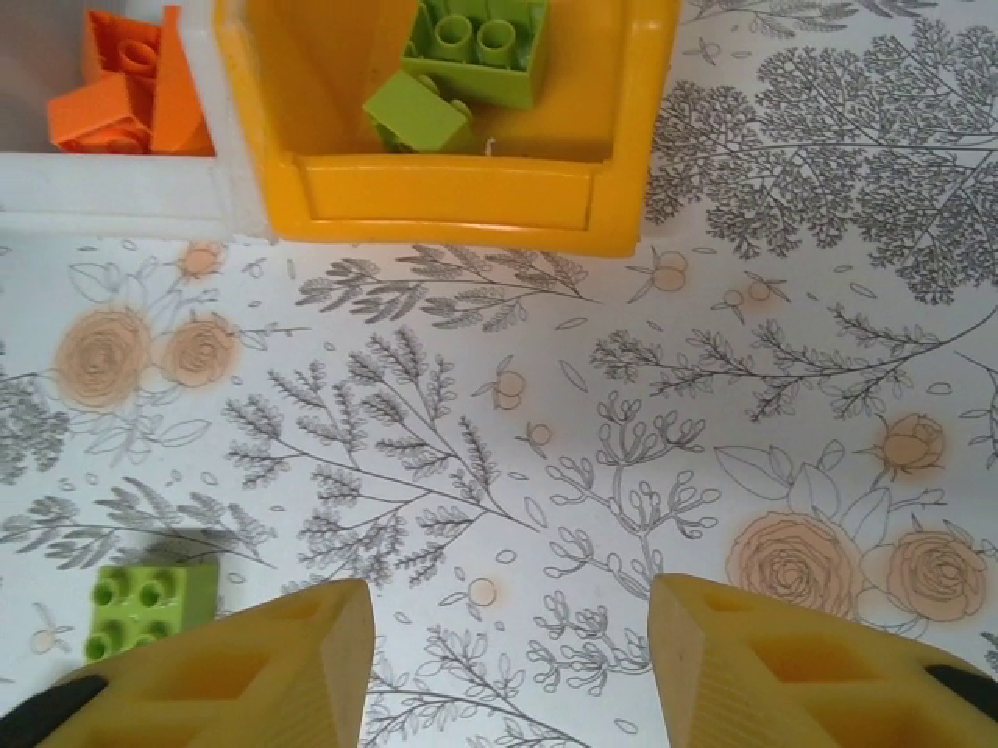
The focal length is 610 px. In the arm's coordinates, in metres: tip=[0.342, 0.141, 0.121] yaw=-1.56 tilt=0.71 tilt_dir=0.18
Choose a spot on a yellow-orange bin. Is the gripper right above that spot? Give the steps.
Yellow-orange bin: pixel (451, 200)
Spot straight below the gripper: (557, 567)
Error right in the image ≈ -0.026 m
Error up in the image ≈ 0.110 m
Image right, in the arm's axes = (cos(yaw), sin(yaw)) = (cos(-1.56), sin(-1.56)) = (0.011, -1.000)
Image up, in the arm's axes = (-sin(yaw), cos(yaw)) = (1.000, 0.011)
Move = error right × image right + error up × image up = -0.026 × (0.011, -1.000) + 0.110 × (1.000, 0.011) = (0.110, 0.027) m
Goal = tip + move = (0.342, 0.141) + (0.110, 0.027) = (0.452, 0.168) m
Distance to move = √(0.110² + 0.027²) = 0.113 m
Lined up (within 0.02 m)? 0.113 ≥ 0.02, so no
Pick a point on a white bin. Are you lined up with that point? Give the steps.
White bin: pixel (125, 179)
Spot straight below the gripper: (557, 567)
Error right in the image ≈ -0.137 m
Error up in the image ≈ 0.128 m
Image right, in the arm's axes = (cos(yaw), sin(yaw)) = (cos(-1.56), sin(-1.56)) = (0.011, -1.000)
Image up, in the arm's axes = (-sin(yaw), cos(yaw)) = (1.000, 0.011)
Move = error right × image right + error up × image up = -0.137 × (0.011, -1.000) + 0.128 × (1.000, 0.011) = (0.126, 0.138) m
Goal = tip + move = (0.342, 0.141) + (0.126, 0.138) = (0.468, 0.279) m
Distance to move = √(0.126² + 0.138²) = 0.187 m
Lined up (within 0.02 m)? 0.187 ≥ 0.02, so no
